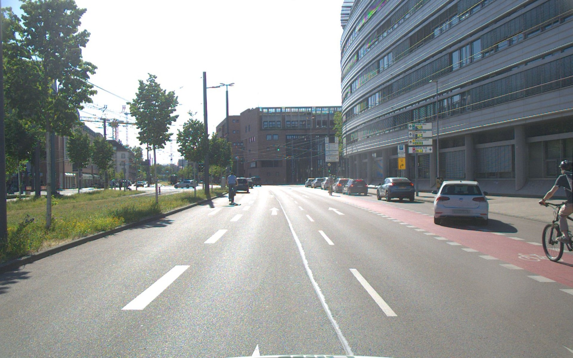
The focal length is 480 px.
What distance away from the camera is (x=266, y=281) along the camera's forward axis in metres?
7.25

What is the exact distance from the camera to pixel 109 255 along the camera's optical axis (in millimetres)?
9661

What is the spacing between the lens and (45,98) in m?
12.2

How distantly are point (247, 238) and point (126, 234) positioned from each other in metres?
3.40

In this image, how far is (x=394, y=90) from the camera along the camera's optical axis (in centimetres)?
4934

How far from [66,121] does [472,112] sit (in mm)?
29103

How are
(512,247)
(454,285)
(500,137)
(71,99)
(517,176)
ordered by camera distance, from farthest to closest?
(500,137) > (517,176) > (71,99) > (512,247) > (454,285)

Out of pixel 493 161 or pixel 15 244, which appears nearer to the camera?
pixel 15 244

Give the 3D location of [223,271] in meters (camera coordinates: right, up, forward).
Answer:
(-1.14, -1.52, 8.07)

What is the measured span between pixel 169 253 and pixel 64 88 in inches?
212

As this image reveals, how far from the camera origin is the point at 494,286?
22.9 ft

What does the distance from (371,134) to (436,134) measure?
17.0 meters

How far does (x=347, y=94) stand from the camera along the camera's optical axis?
70.6 meters

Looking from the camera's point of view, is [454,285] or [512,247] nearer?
[454,285]

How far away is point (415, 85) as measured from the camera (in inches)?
1746

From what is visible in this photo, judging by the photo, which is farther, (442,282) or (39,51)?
(39,51)

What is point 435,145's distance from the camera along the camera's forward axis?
42074mm

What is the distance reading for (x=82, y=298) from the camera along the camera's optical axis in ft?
20.6

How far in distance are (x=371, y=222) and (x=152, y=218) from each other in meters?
7.66

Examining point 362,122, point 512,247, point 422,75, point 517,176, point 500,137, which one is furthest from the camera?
point 362,122

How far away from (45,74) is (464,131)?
30.2 meters

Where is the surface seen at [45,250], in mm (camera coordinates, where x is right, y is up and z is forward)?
(-4884, -1407, 9579)

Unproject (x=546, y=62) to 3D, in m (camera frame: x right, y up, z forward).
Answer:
(14.31, 6.07, 27.04)
